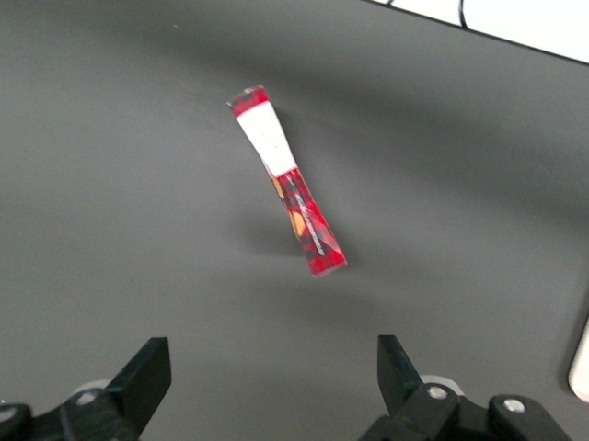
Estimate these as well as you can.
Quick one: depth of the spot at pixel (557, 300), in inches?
20.0 inches.

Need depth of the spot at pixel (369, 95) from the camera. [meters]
0.468 meters.

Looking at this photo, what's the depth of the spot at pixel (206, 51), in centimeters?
46.2 centimeters.

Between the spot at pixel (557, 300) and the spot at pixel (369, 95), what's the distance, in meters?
0.397 meters.

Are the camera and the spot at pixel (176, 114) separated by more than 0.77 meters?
No.

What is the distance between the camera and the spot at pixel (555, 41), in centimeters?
45.6 centimeters.

